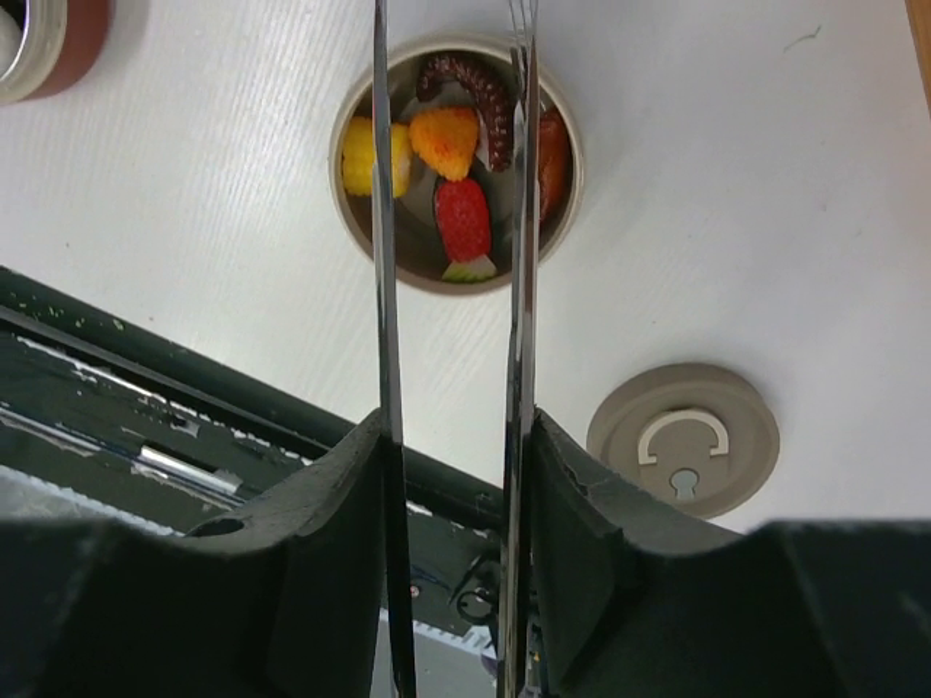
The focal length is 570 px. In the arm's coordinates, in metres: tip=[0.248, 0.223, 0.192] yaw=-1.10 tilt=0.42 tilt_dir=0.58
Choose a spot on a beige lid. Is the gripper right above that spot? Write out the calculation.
Beige lid: at (687, 429)
Going straight down, the gripper lands at: (475, 245)
Gap right in the picture ≈ 0.131 m
Gap up in the picture ≈ -0.118 m
Picture right, in the arm's axes = (cos(yaw), sin(yaw)) = (cos(-1.10), sin(-1.10)) = (0.454, -0.891)
Picture up, in the arm's axes = (-sin(yaw), cos(yaw)) = (0.891, 0.454)
Move = gap right × picture right + gap up × picture up = 0.131 × (0.454, -0.891) + (-0.118) × (0.891, 0.454) = (-0.046, -0.170) m
New position = tip + move = (0.248, 0.223) + (-0.046, -0.170) = (0.202, 0.053) m
Length of the move = √((-0.046)² + (-0.170)²) = 0.176 m
Lined up (within 0.02 m)? 0.176 ≥ 0.02, so no
